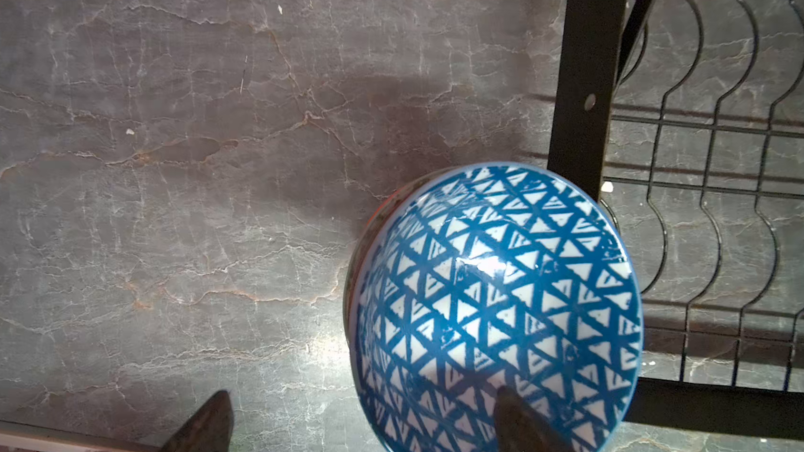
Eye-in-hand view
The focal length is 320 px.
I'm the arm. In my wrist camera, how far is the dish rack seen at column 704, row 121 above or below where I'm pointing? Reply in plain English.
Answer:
You need 4.7 cm up.
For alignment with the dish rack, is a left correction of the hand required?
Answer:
No
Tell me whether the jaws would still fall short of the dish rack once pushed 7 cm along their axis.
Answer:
Yes
